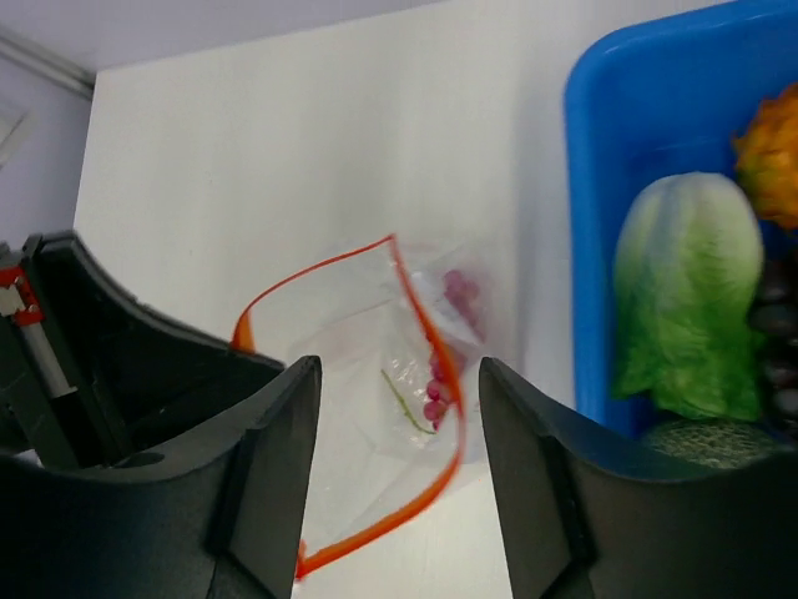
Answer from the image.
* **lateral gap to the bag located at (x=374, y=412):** 2.7 centimetres left.
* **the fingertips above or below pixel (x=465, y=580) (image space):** Above.
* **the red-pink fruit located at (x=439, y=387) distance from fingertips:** 32.3 centimetres.
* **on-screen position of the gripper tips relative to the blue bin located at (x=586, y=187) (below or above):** Below.
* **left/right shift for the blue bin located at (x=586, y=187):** 12.1 centimetres right.
